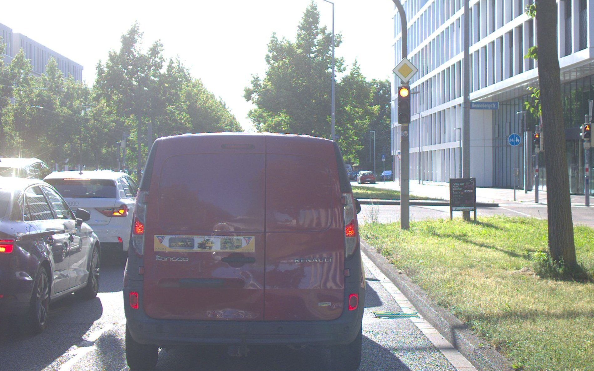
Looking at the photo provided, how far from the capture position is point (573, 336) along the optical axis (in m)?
8.91

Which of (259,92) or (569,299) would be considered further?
(259,92)

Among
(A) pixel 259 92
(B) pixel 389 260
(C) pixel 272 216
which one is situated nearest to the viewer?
(C) pixel 272 216

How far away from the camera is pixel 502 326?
9605mm

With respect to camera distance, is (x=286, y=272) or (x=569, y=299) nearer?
(x=286, y=272)

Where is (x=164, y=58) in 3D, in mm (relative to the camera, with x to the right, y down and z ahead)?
(-8423, -8016, 68389)

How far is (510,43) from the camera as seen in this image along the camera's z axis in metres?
70.3

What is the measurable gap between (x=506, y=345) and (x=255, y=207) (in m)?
2.53

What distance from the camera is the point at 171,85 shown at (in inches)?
2691

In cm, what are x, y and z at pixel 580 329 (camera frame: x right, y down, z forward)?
(247, 125, 941)

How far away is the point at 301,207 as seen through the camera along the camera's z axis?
749cm

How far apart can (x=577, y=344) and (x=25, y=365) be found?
14.2 feet

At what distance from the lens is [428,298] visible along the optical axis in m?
12.0

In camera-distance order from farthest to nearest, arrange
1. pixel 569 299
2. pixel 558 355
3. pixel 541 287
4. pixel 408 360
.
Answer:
1. pixel 541 287
2. pixel 569 299
3. pixel 408 360
4. pixel 558 355

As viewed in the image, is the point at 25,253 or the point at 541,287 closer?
the point at 25,253

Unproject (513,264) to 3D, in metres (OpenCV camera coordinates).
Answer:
(3.12, 1.13, 15.54)

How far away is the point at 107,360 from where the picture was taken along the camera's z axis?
8.62 m

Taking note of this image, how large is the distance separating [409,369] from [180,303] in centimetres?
201

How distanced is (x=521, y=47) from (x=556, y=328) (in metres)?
60.2

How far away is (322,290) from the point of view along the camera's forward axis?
7.46m

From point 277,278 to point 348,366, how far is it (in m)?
0.96

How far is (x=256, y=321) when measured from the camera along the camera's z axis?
7.46 metres

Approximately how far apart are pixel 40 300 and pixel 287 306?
9.63 feet
